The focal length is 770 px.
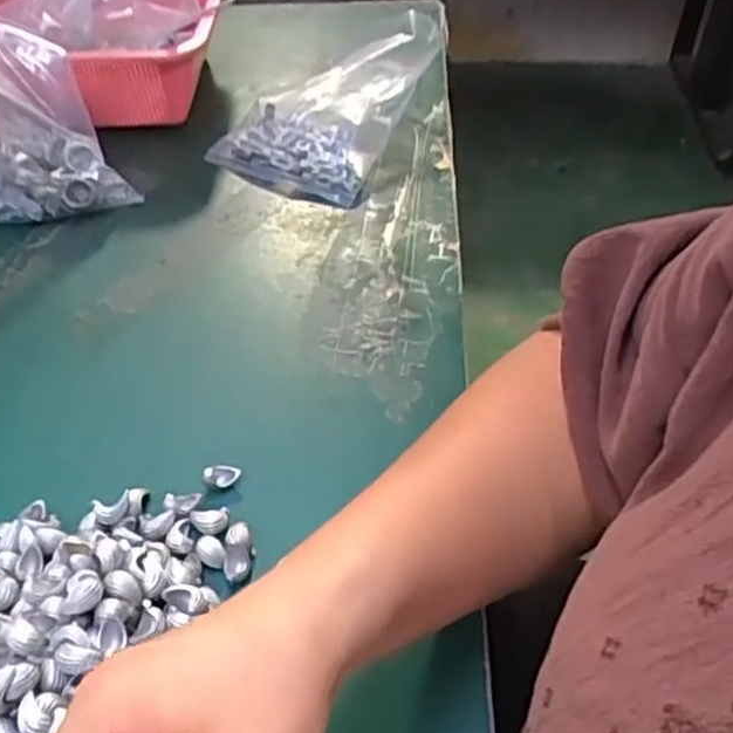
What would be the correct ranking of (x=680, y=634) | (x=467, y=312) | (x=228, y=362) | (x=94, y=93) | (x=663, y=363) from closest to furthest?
(x=680, y=634)
(x=663, y=363)
(x=228, y=362)
(x=94, y=93)
(x=467, y=312)

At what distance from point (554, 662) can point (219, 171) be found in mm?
483

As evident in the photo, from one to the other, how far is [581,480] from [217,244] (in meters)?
0.338

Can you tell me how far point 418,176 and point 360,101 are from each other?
0.104 metres

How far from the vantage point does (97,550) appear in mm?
346

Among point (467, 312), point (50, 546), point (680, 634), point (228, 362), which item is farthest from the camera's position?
point (467, 312)

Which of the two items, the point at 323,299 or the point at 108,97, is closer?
the point at 323,299

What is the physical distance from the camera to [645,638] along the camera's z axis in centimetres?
20.9

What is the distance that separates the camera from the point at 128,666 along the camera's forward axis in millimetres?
221

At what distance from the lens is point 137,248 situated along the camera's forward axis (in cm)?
55.2

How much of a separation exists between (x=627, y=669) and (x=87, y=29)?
2.151 feet

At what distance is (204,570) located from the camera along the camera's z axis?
0.372 metres

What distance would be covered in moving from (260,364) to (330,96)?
0.928 feet

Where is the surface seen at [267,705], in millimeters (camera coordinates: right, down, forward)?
(-29, 97, 220)

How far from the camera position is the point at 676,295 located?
0.275 meters

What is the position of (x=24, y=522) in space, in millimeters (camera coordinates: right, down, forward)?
(-170, 78, 373)

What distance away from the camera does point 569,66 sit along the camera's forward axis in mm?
2112

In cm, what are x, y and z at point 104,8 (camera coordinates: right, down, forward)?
(-21.1, -28.9, 61.6)

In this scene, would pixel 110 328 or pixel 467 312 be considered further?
pixel 467 312

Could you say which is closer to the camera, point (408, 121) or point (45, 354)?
point (45, 354)

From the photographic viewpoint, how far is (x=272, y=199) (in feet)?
1.957

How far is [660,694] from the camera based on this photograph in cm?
19.7

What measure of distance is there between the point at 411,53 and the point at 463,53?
157.4cm
